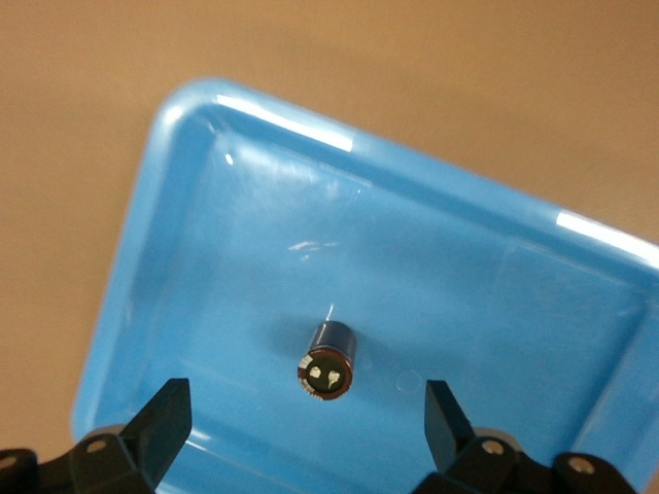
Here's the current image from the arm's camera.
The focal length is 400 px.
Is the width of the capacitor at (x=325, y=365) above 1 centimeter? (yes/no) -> yes
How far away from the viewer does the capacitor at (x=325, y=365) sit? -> About 21.4 centimeters from the camera.
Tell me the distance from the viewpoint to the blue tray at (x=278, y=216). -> Estimated at 25.2 centimeters.
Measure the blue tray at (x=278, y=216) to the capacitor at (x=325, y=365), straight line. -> I get 9.7 centimeters.
